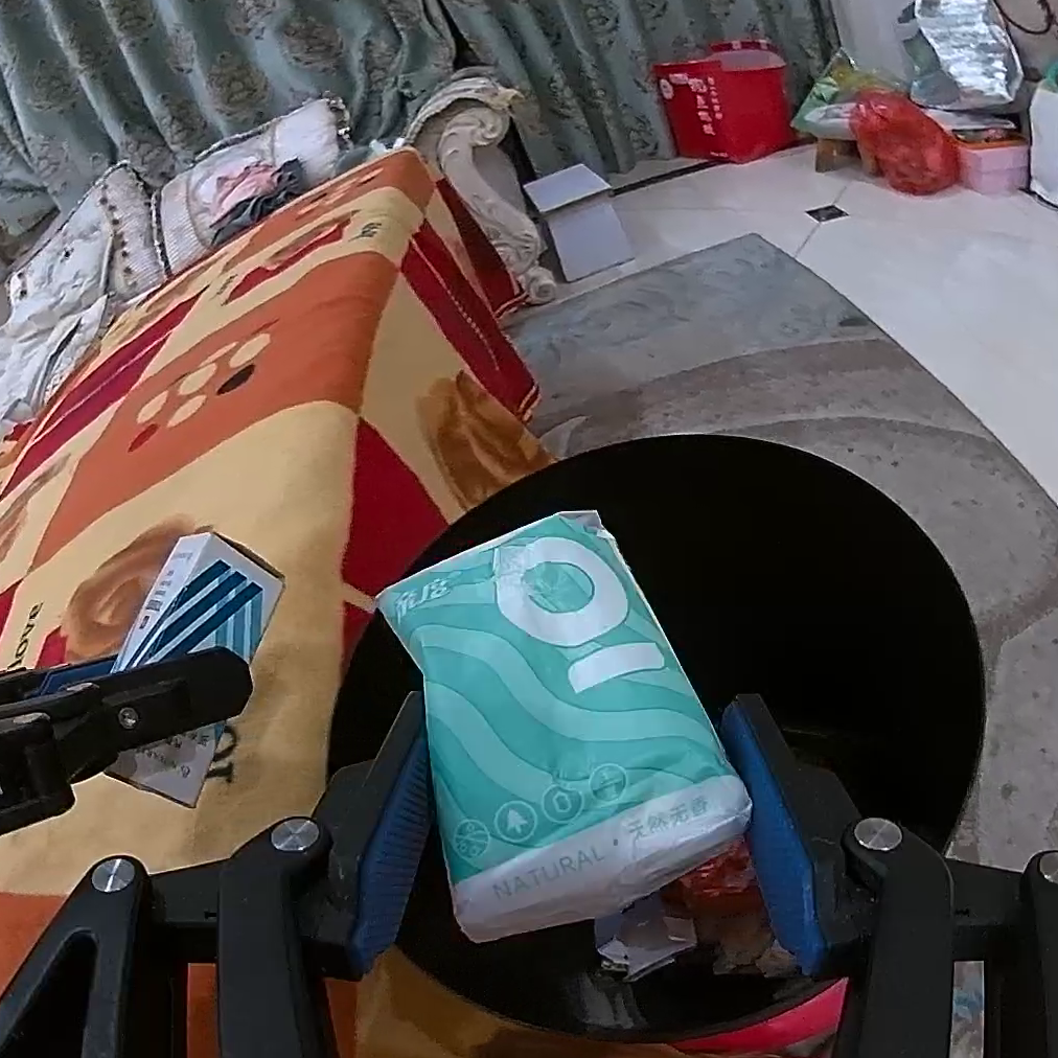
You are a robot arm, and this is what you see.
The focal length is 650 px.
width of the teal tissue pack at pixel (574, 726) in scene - 4.8 centimetres.
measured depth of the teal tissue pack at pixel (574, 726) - 10.1 centimetres.
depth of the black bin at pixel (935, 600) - 17.0 centimetres.
